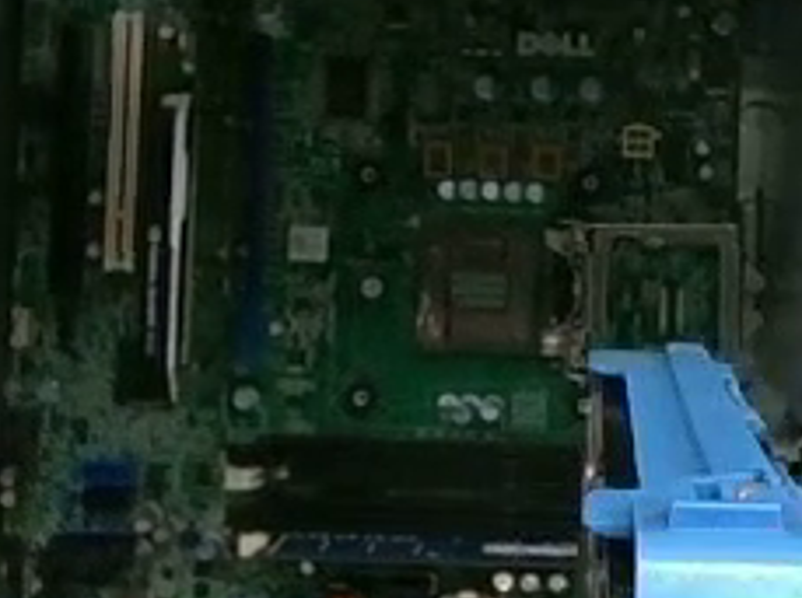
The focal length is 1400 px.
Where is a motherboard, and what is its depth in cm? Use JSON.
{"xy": [351, 201], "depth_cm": 46.8}
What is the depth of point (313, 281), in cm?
46.7
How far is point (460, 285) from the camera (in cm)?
46.5
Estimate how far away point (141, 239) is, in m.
0.458
